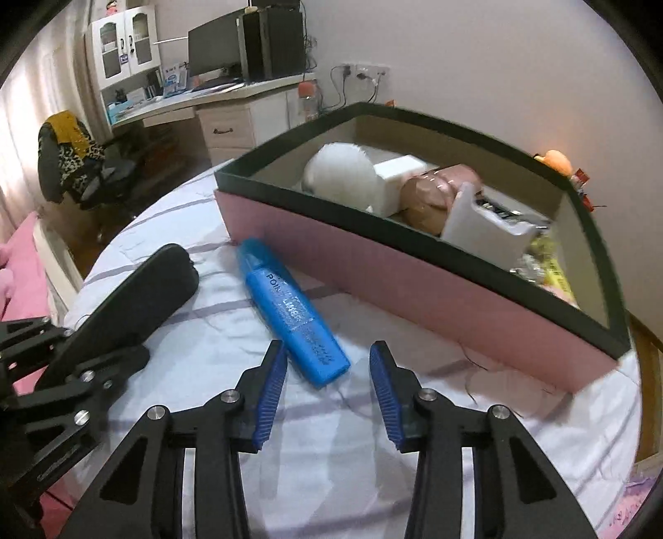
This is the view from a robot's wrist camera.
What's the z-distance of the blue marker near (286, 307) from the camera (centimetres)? 13.2 centimetres from the camera.
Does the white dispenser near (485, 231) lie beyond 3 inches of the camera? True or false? true
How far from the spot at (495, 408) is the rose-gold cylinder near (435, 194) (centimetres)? Straight line: 13.7 centimetres.
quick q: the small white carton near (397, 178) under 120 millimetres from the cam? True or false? false
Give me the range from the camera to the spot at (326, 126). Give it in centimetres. I'd say 22.7 centimetres.
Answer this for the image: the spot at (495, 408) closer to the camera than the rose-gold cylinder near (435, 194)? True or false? true
